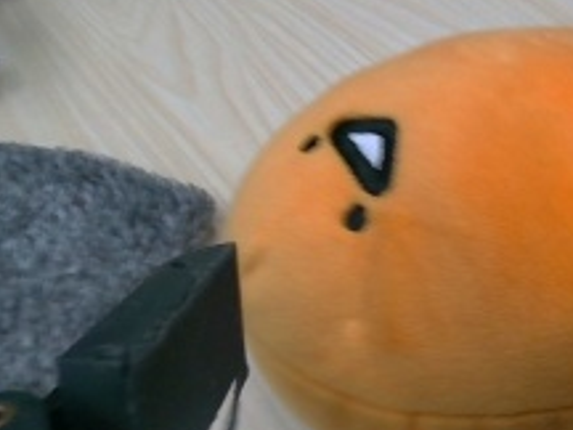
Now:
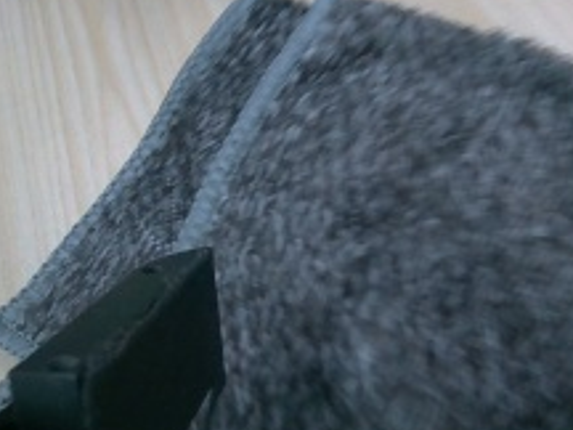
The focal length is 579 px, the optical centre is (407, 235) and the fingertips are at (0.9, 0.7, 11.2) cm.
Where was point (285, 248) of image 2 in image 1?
out of view
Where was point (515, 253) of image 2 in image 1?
[49, 285]
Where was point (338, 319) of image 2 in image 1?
out of view
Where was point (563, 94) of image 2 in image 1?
[96, 180]
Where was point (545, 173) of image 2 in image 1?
[81, 233]
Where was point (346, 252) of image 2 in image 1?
out of view
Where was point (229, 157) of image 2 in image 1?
out of view
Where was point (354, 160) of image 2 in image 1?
out of view
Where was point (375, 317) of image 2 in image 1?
out of view
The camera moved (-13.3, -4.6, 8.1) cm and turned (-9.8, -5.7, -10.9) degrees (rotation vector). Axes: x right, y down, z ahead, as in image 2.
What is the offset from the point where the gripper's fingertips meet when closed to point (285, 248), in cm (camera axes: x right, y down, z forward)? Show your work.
Match in image 1: out of view, so can't triangulate
Estimated depth ≈ 13.7 cm
Right of the camera = (x - centre x) * depth / focal length = (285 - 407) * 13.7 / 579 = -2.9 cm
Down from the camera = (y - centre y) * depth / focal length = (248 - 235) * 13.7 / 579 = 0.3 cm
From the fingertips = (right, down, depth) - fingertips = (-2.9, 0.3, 13.7) - (0.9, 0.7, 11.2) = (-3.8, -0.4, 2.5) cm
Would the fingertips close on that exact spot? no
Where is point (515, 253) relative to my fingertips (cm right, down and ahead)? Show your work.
Match in image 1: (49, 285)
Lens distortion: small
Without the rotation = (49, 285) rotated by (9.8, 5.7, 10.9) degrees = (128, 126)
Disparity in x = 128 - 515 = -387 px
Pixels from centre = 128 - 407 = -279 px
Depth = (focal length * move right - pixels from centre * move ahead) / disparity = (579 * (-13.3) - (-279) * 8.1) / (-387) = (-7700.7 - (-2259.9)) / (-387) = -5440.8 / (-387) = 14.1 cm
Right of the camera = (x - centre x) * depth / focal length = (515 - 407) * 14.1 / 579 = 2.6 cm
Down from the camera = (y - centre y) * depth / focal length = (253 - 235) * 14.1 / 579 = 0.4 cm
From the fingertips = (right, down, depth) - fingertips = (2.6, 0.4, 14.1) - (0.9, 0.7, 11.2) = (1.7, -0.3, 2.9) cm
Would the fingertips close on that exact spot? no
